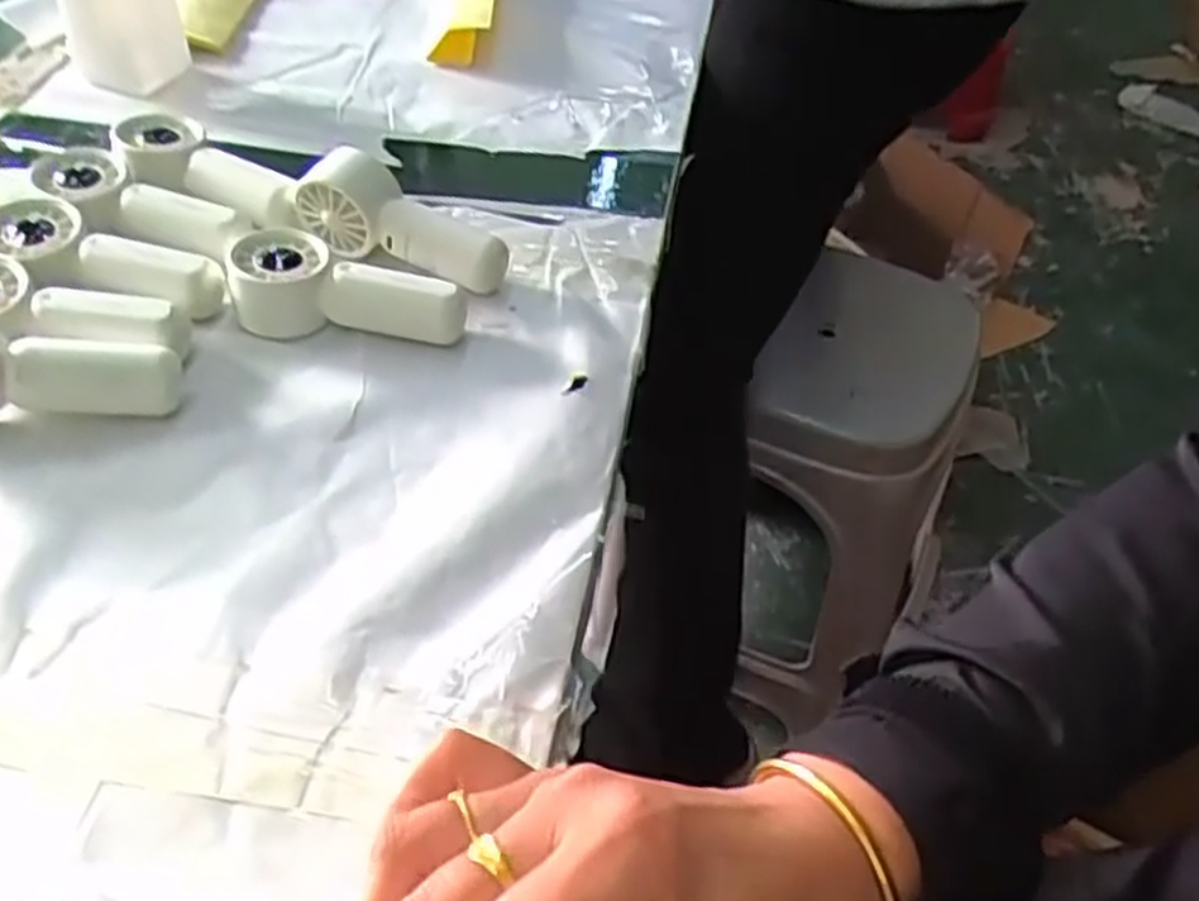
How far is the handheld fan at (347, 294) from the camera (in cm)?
48.4
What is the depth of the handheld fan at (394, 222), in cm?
51.2
